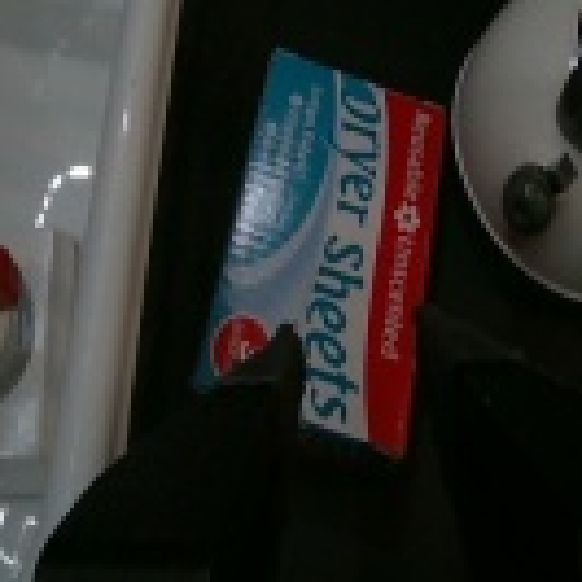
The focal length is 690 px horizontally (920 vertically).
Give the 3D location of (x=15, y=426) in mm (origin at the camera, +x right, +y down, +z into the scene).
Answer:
(-96, 35, 248)

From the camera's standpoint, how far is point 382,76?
0.34 metres

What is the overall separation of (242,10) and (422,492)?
0.20 m

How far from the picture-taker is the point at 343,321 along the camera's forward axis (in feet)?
0.86

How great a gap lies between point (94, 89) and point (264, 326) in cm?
13.2

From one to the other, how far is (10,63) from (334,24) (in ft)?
0.51

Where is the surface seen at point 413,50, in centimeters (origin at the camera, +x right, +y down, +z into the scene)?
(6.3, -9.3, 34.6)

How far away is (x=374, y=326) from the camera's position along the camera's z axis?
0.26m

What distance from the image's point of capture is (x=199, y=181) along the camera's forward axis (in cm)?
31.6

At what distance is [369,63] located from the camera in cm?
34.1

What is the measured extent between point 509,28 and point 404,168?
0.07m

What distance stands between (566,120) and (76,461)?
20.5 centimetres

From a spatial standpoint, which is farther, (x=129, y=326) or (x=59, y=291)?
(x=59, y=291)

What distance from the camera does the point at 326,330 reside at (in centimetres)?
26.2

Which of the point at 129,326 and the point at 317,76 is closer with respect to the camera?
the point at 129,326

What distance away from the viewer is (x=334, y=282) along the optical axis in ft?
0.88

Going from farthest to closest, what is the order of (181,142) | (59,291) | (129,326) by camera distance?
(181,142)
(59,291)
(129,326)

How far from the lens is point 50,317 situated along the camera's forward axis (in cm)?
25.5

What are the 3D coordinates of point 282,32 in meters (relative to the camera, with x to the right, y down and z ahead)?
(-0.004, -0.098, 0.343)

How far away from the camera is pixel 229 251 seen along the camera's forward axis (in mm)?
267

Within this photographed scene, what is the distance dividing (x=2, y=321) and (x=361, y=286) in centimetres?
12.9

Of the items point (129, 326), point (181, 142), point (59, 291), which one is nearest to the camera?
point (129, 326)

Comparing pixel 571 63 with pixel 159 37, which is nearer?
pixel 159 37
